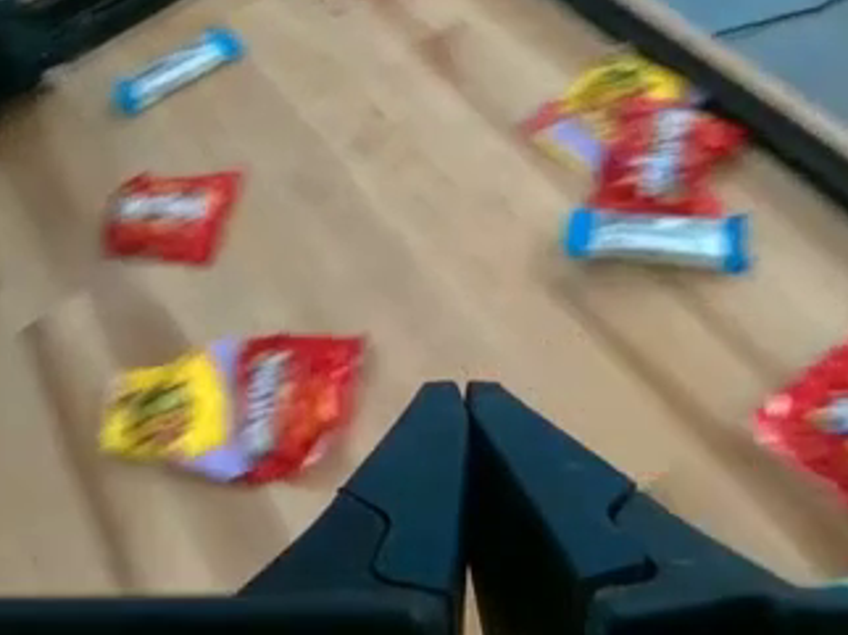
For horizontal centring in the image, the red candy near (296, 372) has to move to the right.
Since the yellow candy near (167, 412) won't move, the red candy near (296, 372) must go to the left in the image to meet it.
